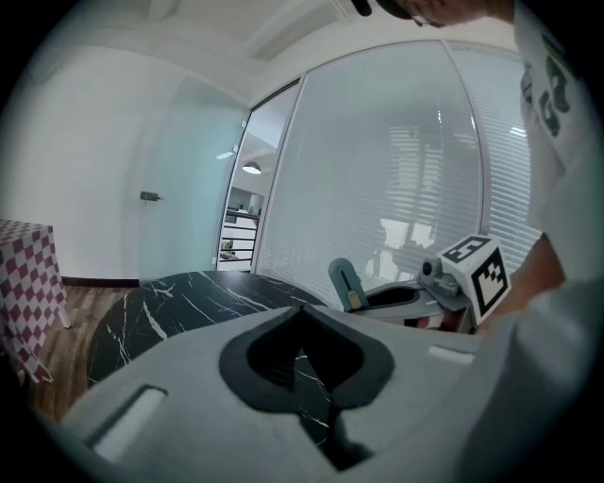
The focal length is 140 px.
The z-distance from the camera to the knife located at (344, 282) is 15 cm.
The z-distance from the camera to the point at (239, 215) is 209 cm.
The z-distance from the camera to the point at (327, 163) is 71 cm.
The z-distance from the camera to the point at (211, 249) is 165 cm.
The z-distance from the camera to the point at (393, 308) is 13 cm.
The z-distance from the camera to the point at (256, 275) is 76 cm.
